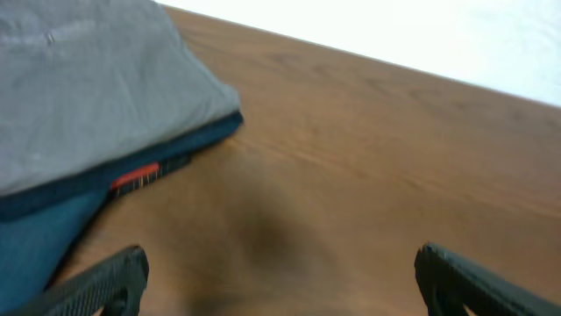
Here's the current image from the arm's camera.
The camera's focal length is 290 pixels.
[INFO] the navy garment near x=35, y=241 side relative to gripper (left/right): left
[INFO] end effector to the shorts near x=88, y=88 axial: 17 cm
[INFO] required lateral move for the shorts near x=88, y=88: left
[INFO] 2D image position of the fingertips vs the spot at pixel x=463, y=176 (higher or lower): lower
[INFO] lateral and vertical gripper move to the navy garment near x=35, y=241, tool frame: left 20 cm, down 9 cm
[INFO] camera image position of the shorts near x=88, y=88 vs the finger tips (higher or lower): higher
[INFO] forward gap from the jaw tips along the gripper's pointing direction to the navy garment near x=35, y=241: 11 cm
